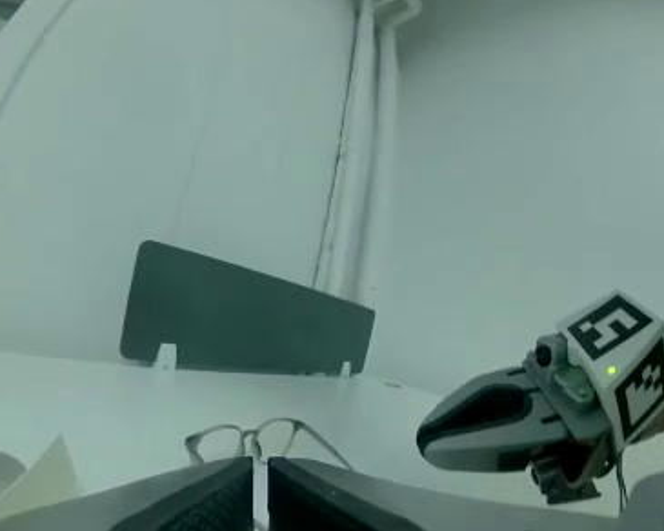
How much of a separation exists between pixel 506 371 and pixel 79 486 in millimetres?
377

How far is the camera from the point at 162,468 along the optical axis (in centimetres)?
17.4

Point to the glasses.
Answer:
[264,442]

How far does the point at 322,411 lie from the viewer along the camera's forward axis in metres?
0.479

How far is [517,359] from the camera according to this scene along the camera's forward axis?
0.861 meters

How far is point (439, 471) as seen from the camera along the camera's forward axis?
315 millimetres

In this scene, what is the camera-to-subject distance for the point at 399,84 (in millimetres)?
1514

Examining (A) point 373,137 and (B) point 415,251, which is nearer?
(B) point 415,251

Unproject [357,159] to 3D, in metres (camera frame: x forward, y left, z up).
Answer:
(1.109, -0.107, 0.419)

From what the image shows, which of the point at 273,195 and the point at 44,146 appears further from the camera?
the point at 273,195

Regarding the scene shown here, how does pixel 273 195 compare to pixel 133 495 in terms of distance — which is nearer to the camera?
pixel 133 495

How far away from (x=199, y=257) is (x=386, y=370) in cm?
82.6

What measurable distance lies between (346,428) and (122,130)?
82.1 centimetres

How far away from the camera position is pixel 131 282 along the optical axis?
1.443ft

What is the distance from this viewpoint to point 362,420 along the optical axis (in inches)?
18.88

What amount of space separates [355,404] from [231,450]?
399 millimetres

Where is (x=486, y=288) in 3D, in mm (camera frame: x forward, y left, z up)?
(983, -561, -64)

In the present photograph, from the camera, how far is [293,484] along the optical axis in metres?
0.074
